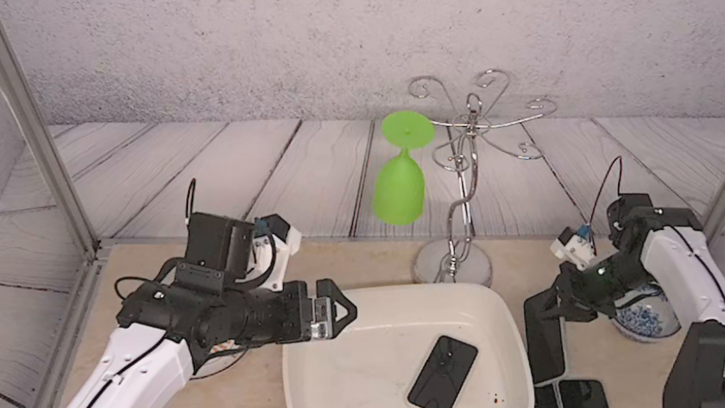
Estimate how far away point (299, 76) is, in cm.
102.7
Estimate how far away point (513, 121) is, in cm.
94.2
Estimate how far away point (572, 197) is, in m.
1.21
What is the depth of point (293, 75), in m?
1.03
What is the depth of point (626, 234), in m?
0.83
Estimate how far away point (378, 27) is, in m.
0.96
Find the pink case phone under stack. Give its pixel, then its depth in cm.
(450, 357), 105.7 cm
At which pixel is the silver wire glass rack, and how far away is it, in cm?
(480, 115), 94.1 cm
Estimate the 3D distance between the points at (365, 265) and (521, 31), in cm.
47.9
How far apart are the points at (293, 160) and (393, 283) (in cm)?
28.2
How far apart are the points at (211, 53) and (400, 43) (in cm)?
28.6
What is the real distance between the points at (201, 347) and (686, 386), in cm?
47.8
